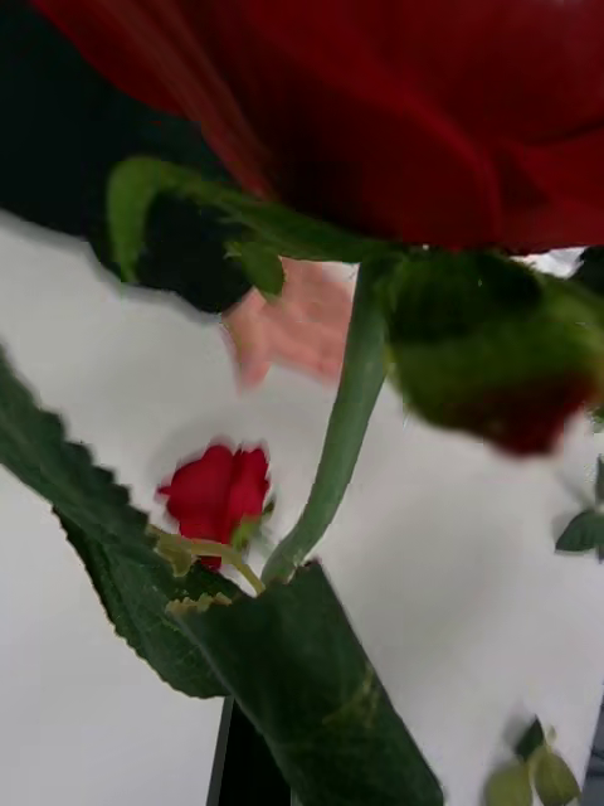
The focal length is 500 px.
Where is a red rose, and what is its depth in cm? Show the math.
Location: (214, 494)
Edges: (179, 523), (267, 460)
Span in the image = √((267 − 179)² + (523 − 460)²) = 108 px
Physical span ≈ 7.5 cm
Distance from the camera = focal length × physical span ÷ span in the image = 500 × 7.5 ÷ 108 = 34.7 cm
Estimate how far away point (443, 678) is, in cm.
40.1
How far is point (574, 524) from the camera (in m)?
0.53
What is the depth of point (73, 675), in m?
0.30
